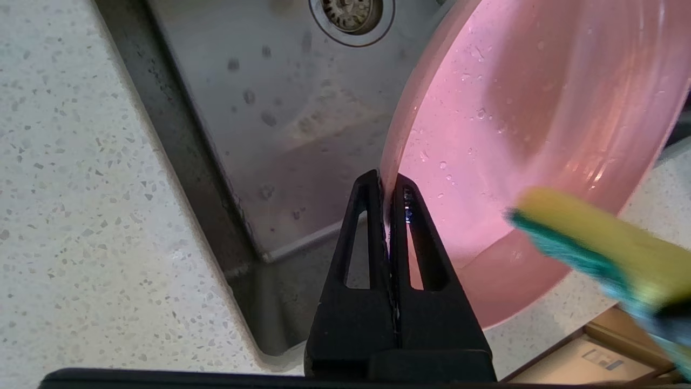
(1) Estimate how far from the lens the spot at pixel column 61, row 247 is. Give it in centimeters. Round it.
Solution: 19
(2) Between the spot at pixel column 632, row 26 and the spot at pixel column 188, row 74, which is at greater depth?
Solution: spot at pixel column 188, row 74
(3) Which has the larger distance to the camera, the spot at pixel column 135, row 342 or the spot at pixel column 258, row 156?
Solution: spot at pixel column 258, row 156
(4) Work out how far the spot at pixel column 71, row 314 is from the spot at pixel column 258, row 156. Give it in centimeters. Round it.
Solution: 27
(5) distance from camera to the spot at pixel column 71, row 314, in centimeters? Round it.
Solution: 19
(6) what is distance between the spot at pixel column 135, row 342 and the spot at pixel column 61, row 247
Give it in centimeters. Round it.
Solution: 7
